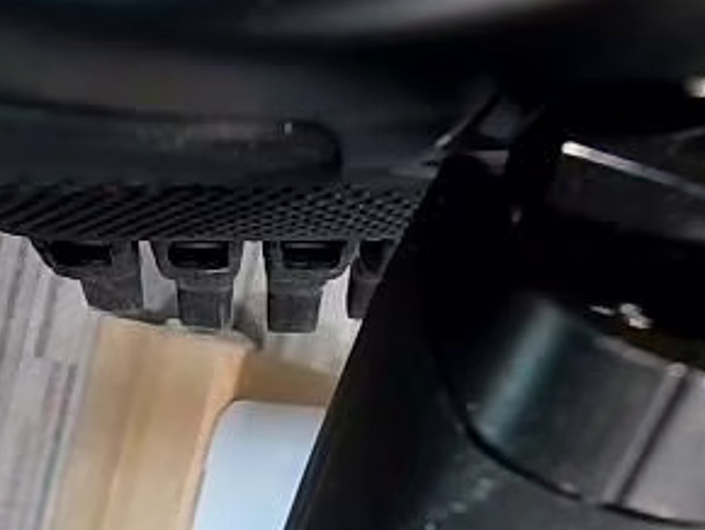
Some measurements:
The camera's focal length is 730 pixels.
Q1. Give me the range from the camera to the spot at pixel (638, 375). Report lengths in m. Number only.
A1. 0.065

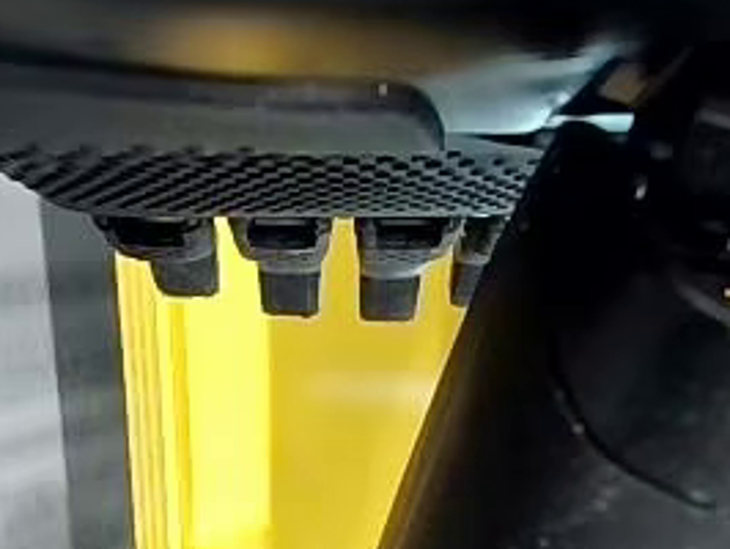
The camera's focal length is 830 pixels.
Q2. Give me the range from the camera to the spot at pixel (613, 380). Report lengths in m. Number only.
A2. 0.070

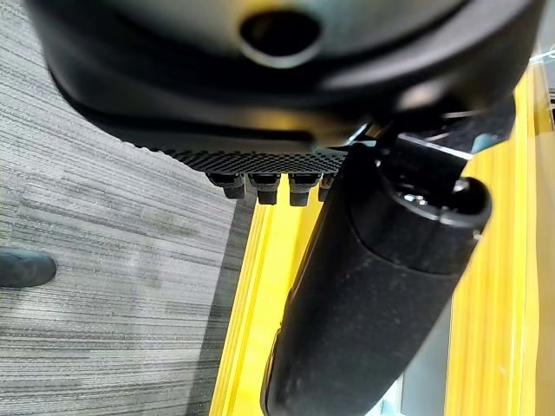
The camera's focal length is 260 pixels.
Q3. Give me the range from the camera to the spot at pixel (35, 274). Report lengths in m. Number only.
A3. 0.455

